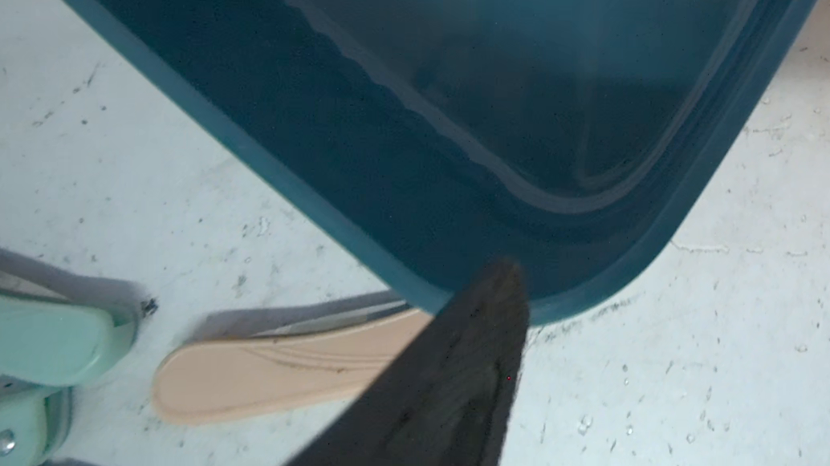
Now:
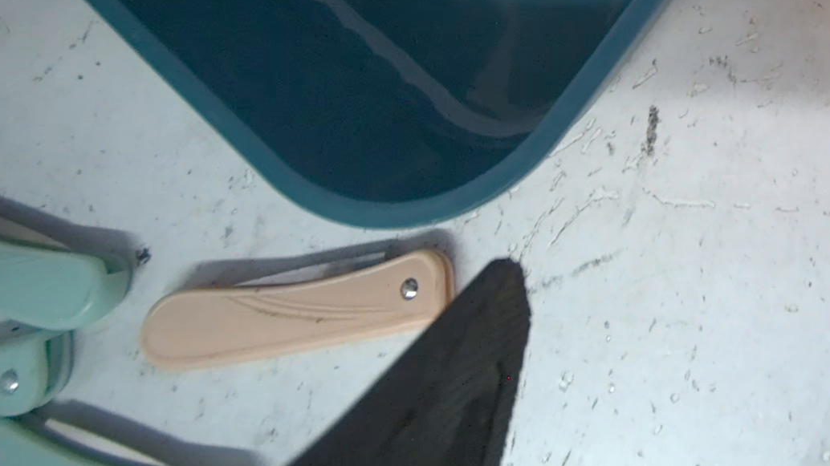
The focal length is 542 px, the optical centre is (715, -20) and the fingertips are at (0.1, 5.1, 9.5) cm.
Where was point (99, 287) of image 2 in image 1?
[106, 341]
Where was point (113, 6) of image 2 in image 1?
[137, 48]
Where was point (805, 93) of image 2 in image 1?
[813, 143]
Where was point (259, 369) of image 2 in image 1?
[273, 421]
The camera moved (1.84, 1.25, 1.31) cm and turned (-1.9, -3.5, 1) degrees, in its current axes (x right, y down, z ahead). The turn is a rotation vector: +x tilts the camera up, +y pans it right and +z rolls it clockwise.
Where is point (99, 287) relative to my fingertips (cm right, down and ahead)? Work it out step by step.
In image 1: (106, 341)
Lens distortion: small
Without the rotation = (106, 341) rotated by (1.9, 3.5, -1) degrees = (193, 304)
Disparity in x = 193 - 99 = 94 px
Pixels from centre = 193 - 715 = -522 px
Depth = (focal length · move right - pixels from centre · move ahead) / disparity = (542 · 1.84 - (-522) · 1.31) / 94 = (997.28 - (-683.82)) / 94 = 1681.1 / 94 = 17.9 cm
Right of the camera ≈ -20.4 cm
Down from the camera ≈ 9.5 cm
From the fingertips = (right, down, depth) - fingertips = (-20.4, 9.5, 17.9) - (0.1, 5.1, 9.5) = (-20.5, 4.4, 8.4) cm
Between the fingers? no
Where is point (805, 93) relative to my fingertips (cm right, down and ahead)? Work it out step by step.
In image 1: (813, 143)
Lens distortion: small
Without the rotation = (813, 143) rotated by (1.9, 3.5, -1) degrees = (849, 124)
Disparity in x = 849 - 805 = 44 px
Pixels from centre = 849 - 715 = 134 px
Depth = (focal length · move right - pixels from centre · move ahead) / disparity = (542 · 1.84 - 134 · 1.31) / 44 = (997.28 - 175.54) / 44 = 821.74 / 44 = 18.7 cm
Right of the camera ≈ 3.1 cm
Down from the camera ≈ 3.6 cm
From the fingertips = (right, down, depth) - fingertips = (3.1, 3.6, 18.7) - (0.1, 5.1, 9.5) = (3.0, -1.5, 9.2) cm
Between the fingers? no
